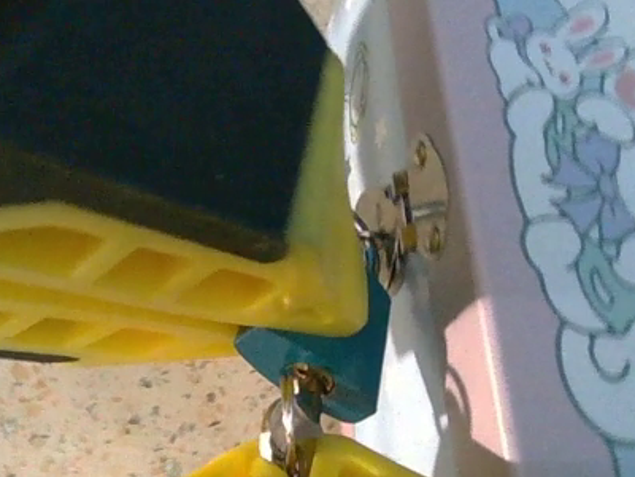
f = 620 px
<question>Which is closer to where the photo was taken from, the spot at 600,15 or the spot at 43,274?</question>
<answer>spot at 43,274</answer>
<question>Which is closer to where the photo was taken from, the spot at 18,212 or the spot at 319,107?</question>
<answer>spot at 18,212</answer>
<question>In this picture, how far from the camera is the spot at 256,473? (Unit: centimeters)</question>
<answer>7.9</answer>
